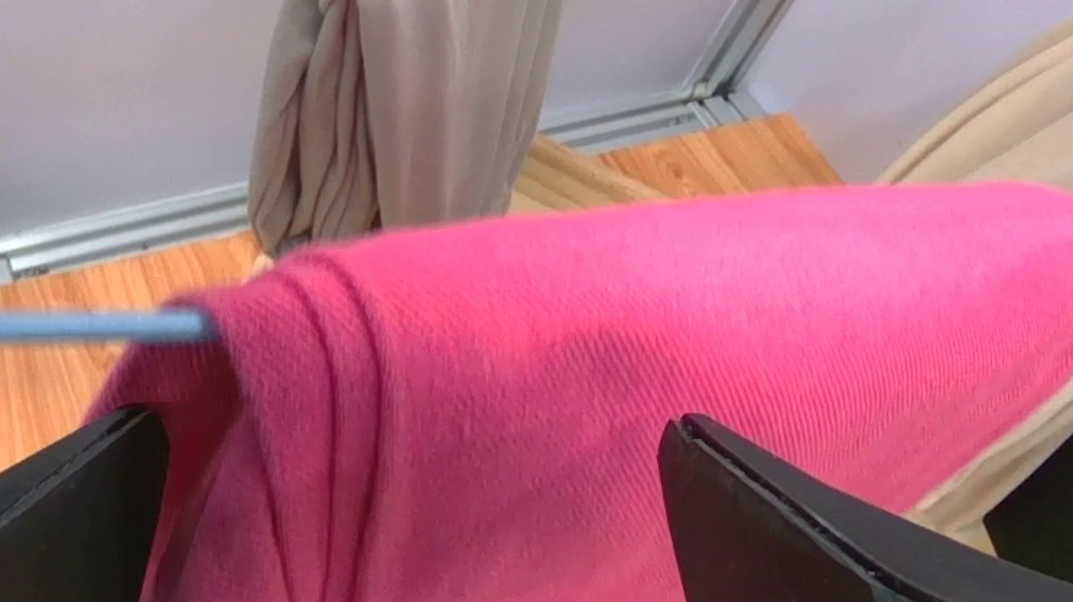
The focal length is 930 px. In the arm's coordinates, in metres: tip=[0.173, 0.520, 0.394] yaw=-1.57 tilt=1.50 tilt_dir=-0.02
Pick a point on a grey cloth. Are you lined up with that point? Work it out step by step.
Grey cloth: at (403, 67)
Where the gripper would land if it went straight down: (409, 435)
Gap right in the image ~ 0.018 m
Gap up in the image ~ 0.212 m
Image right, in the arm's axes = (cos(yaw), sin(yaw)) = (cos(-1.57), sin(-1.57)) = (0.001, -1.000)
Image up, in the arm's axes = (-sin(yaw), cos(yaw)) = (1.000, 0.001)
Move = gap right * image right + gap up * image up = 0.018 * (0.001, -1.000) + 0.212 * (1.000, 0.001) = (0.212, -0.018) m
New position = tip + move = (0.173, 0.520) + (0.212, -0.018) = (0.385, 0.502) m
Distance to move = sqrt(0.212**2 + (-0.018)**2) = 0.213 m
Lined up (within 0.02 m)? 0.213 >= 0.02, so no
